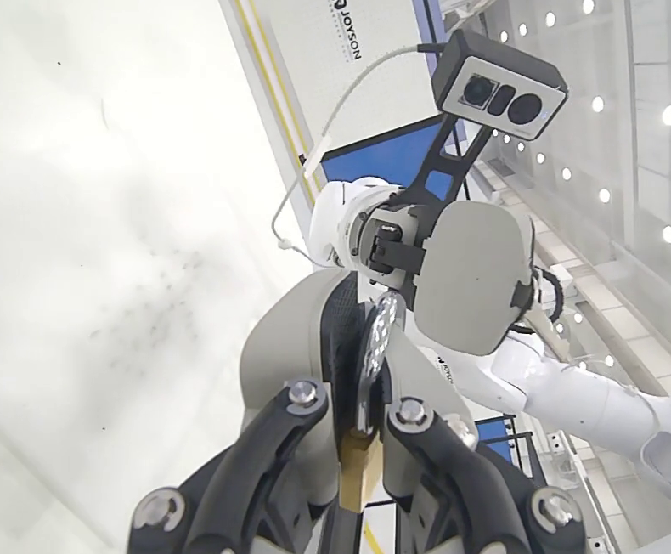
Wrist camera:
Which of point (x=85, y=48) and point (x=627, y=85) is at the front, depth-wise?
=> point (x=85, y=48)
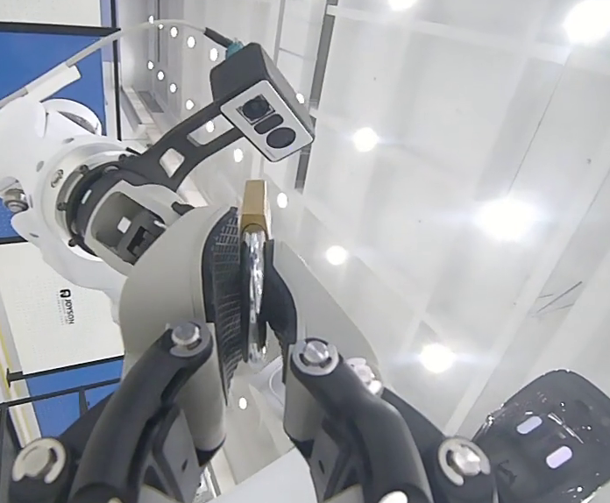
Which of point (x=372, y=171) and point (x=178, y=54) is at the front, depth-wise?
=> point (x=372, y=171)
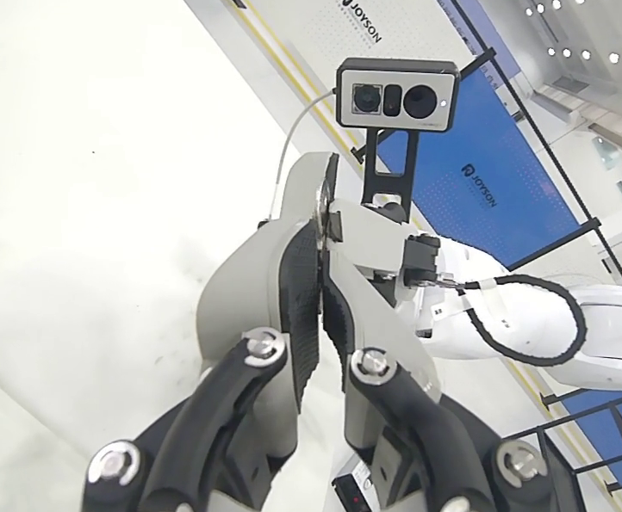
Which of point (x=294, y=39) and point (x=146, y=256) is at the front, depth-wise?
=> point (x=146, y=256)
